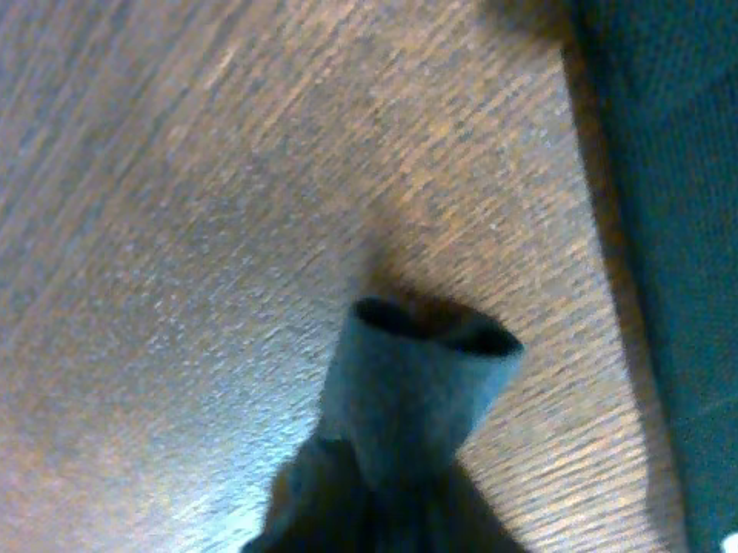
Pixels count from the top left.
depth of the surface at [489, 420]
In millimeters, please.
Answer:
90 millimeters
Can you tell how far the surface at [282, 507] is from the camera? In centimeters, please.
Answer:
11.3 centimeters
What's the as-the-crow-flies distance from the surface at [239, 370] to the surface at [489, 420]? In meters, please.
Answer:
0.049 meters
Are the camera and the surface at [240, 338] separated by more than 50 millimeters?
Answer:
Yes
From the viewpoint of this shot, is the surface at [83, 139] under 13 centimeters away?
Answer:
Yes
